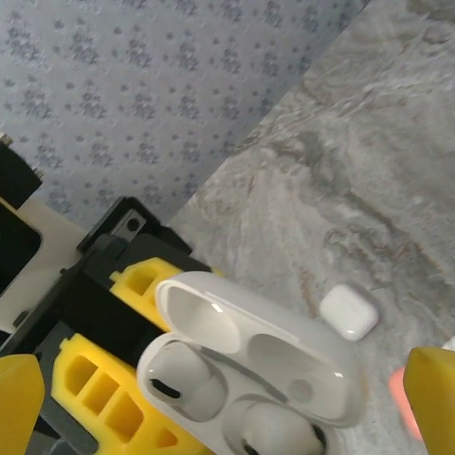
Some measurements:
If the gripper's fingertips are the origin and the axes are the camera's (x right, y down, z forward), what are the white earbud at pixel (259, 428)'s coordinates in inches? (0.3, 0.5, -0.2)
